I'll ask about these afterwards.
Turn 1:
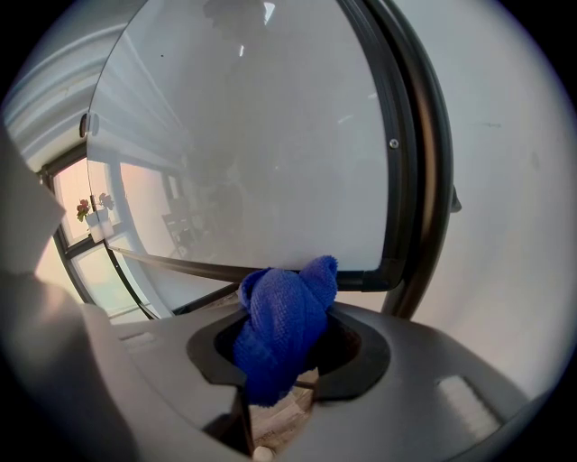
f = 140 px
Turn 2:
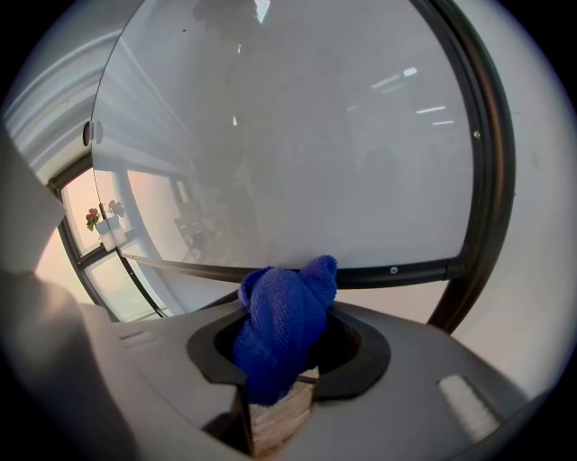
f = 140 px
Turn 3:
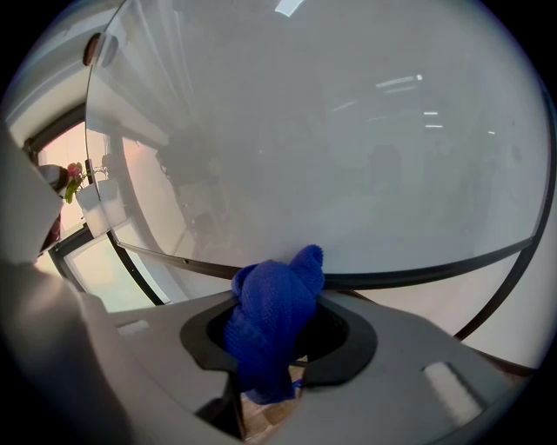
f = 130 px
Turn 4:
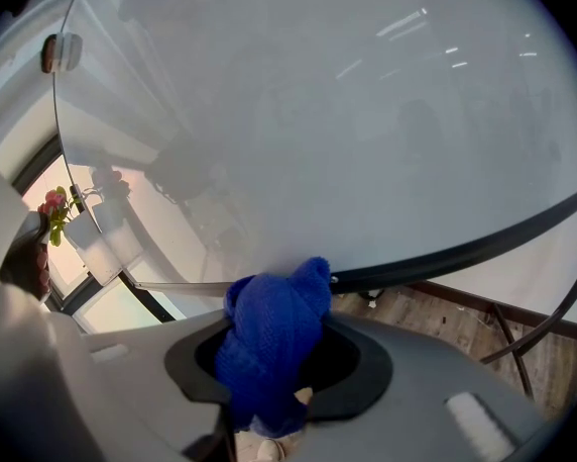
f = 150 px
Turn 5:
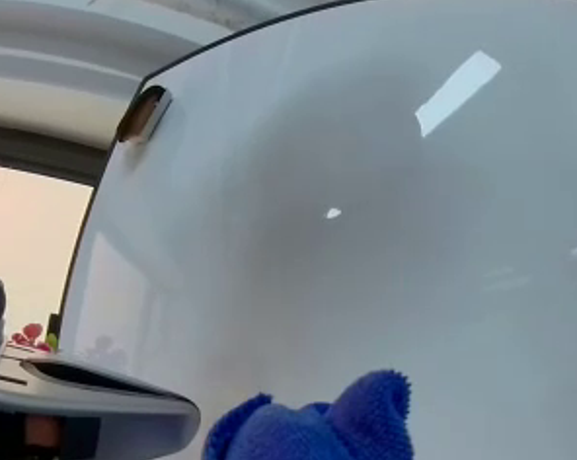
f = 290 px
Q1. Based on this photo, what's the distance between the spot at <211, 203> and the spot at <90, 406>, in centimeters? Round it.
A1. That's roughly 30 cm.

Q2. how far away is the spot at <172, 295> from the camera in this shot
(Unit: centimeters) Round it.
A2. The spot at <172, 295> sits about 35 cm away.

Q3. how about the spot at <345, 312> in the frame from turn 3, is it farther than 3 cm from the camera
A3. Yes

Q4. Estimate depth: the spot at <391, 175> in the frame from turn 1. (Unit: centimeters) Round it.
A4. The depth is 7 cm.

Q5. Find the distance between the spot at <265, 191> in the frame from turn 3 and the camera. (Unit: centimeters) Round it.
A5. The spot at <265, 191> in the frame from turn 3 sits about 9 cm away.

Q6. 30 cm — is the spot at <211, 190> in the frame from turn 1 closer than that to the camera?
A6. Yes

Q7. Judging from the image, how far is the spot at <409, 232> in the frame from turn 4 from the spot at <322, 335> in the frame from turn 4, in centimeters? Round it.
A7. About 8 cm.

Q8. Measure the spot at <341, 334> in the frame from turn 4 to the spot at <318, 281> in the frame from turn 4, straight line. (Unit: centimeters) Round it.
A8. I'd say 3 cm.

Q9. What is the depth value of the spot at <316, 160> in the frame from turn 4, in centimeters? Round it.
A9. It's 7 cm away.

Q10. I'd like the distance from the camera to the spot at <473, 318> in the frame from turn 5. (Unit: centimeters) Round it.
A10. Estimated at 20 cm.

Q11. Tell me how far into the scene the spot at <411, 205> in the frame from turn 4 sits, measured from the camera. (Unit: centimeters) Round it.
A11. I'd estimate 7 cm.

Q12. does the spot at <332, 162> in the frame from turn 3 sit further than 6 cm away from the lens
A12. Yes

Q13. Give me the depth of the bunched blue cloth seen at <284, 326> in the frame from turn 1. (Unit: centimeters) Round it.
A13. Somewhere near 6 cm.

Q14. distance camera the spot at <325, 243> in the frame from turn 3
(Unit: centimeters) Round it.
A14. Depth: 10 cm.

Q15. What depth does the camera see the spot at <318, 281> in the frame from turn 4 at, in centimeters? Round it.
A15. The spot at <318, 281> in the frame from turn 4 sits about 8 cm away.

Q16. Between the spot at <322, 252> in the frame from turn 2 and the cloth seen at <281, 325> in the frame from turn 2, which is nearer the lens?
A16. The nearer one is the cloth seen at <281, 325> in the frame from turn 2.

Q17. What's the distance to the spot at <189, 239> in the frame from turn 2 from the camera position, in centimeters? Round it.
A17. Looks like 15 cm.

